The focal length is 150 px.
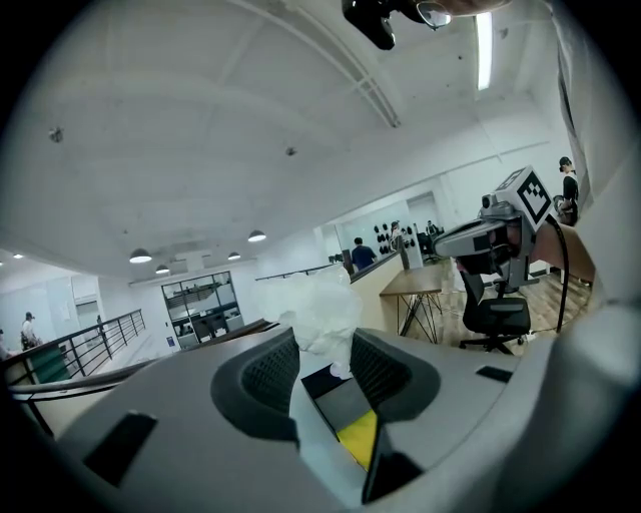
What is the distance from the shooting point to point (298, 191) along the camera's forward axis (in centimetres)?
428.5

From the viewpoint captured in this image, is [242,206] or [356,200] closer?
[356,200]

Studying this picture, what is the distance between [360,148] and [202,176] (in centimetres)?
357.1

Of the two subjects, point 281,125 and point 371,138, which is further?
point 371,138

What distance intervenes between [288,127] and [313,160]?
1.30m

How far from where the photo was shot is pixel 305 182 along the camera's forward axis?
159.54 inches

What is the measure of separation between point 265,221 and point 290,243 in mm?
1433

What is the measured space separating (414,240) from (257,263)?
650.0cm

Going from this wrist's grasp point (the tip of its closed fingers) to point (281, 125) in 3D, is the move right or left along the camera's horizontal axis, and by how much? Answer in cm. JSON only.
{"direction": "left", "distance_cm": 72.5}

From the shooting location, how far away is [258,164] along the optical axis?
2980mm

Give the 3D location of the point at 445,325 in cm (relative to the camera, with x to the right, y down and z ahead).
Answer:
(163.1, 94.8, 157.6)

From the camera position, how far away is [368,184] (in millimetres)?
3048

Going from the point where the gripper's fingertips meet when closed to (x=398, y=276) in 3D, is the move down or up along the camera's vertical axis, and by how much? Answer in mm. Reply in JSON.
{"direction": "down", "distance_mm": 259}

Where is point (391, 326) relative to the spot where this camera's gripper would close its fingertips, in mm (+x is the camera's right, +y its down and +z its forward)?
(798, 797, 1483)

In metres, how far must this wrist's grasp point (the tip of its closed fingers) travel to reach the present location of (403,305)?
2.24

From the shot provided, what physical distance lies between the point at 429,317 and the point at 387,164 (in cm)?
290.0

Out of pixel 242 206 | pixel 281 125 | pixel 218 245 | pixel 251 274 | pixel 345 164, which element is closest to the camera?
pixel 281 125

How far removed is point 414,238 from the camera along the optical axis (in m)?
4.29

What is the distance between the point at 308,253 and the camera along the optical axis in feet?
16.24

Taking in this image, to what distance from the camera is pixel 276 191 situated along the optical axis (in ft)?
14.43

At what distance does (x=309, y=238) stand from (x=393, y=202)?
9.535 ft

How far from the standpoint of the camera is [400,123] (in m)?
2.22

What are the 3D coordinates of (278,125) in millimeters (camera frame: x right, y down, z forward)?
(-767, -2259, 2130)

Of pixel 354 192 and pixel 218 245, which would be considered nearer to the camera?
pixel 354 192

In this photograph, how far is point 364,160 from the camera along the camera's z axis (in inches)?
116.18

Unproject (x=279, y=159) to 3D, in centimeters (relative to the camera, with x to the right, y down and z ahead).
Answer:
(-98.5, -218.1, 309.6)

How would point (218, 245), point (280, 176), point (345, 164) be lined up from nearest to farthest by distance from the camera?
point (345, 164) → point (280, 176) → point (218, 245)
